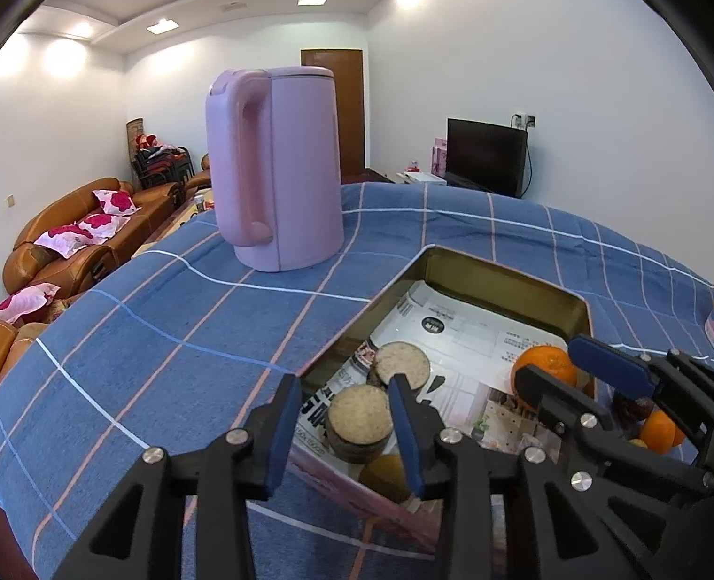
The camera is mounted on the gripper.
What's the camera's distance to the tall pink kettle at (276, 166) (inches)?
~9.6 inches
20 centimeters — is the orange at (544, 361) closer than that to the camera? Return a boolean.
True
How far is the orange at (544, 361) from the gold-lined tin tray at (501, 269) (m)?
~0.093 meters
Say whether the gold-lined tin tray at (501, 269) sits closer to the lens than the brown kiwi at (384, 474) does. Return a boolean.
False
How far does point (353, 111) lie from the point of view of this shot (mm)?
~3632 millimeters
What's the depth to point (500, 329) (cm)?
~21.8 centimeters
